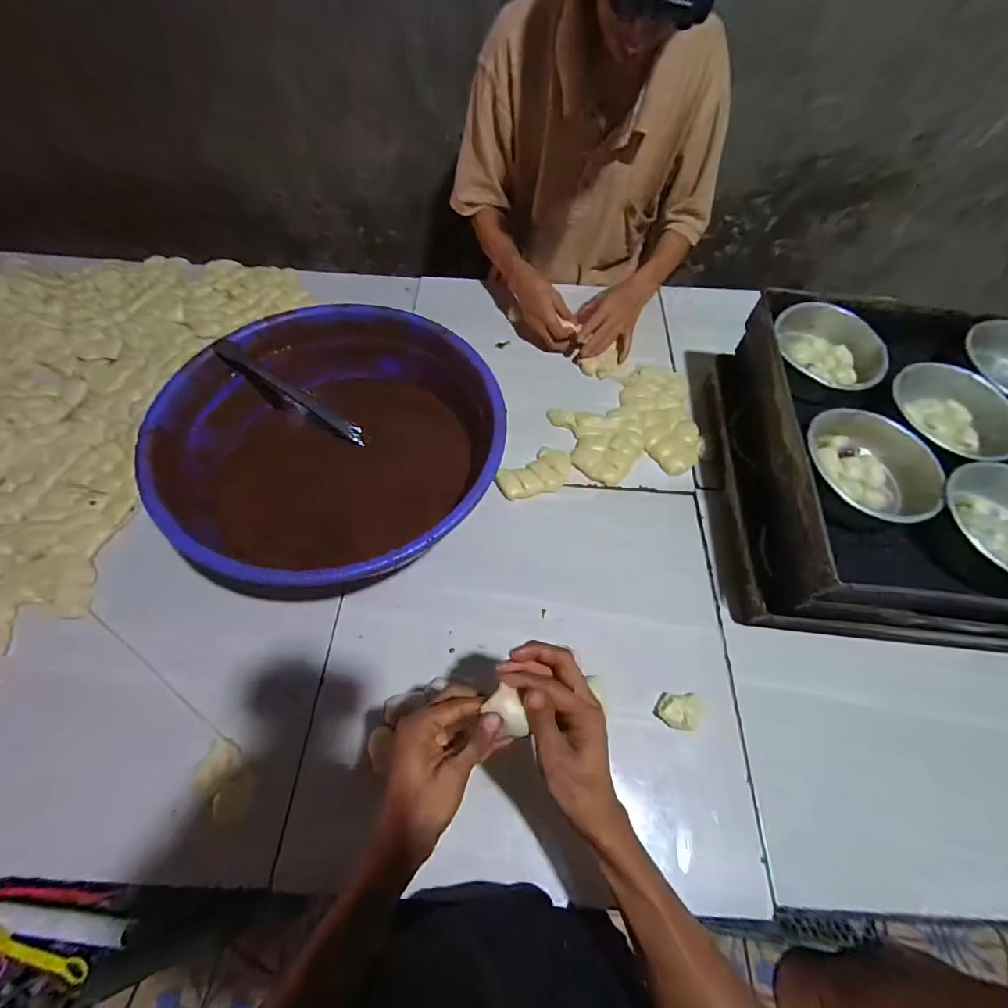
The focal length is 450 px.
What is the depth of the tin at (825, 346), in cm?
63.4
